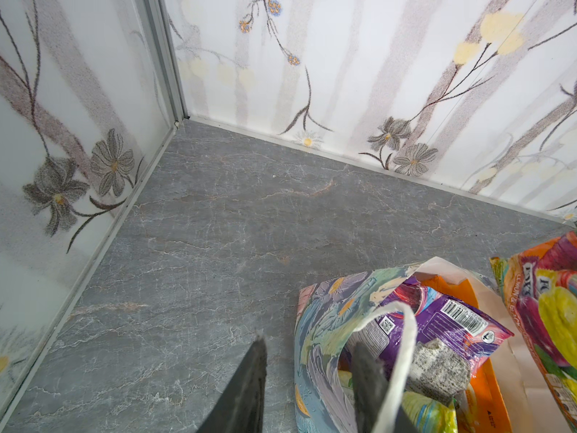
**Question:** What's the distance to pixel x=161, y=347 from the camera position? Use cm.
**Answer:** About 35.4 centimeters

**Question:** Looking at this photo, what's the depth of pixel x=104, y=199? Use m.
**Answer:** About 0.421 meters

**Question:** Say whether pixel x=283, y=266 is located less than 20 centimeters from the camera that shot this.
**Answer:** No

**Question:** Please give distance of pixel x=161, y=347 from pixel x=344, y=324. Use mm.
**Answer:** About 297 millimeters

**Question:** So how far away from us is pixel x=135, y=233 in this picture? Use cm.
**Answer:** About 42.1 centimeters

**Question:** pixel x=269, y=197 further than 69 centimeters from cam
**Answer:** No

